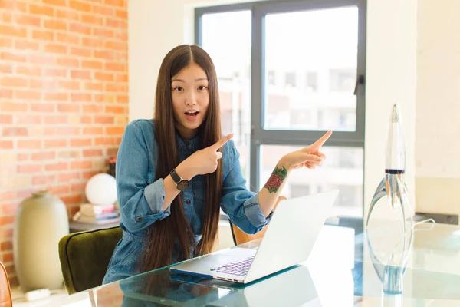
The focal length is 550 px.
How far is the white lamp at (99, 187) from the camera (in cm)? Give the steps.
Edges: (84, 190), (117, 190)
Physical span ≈ 23.6 cm
Span in pixels = 117 − 84 = 33 px
Distance from the camera = focal length × physical span ÷ span in pixels = 550 × 23.6 ÷ 33 = 393.3 cm
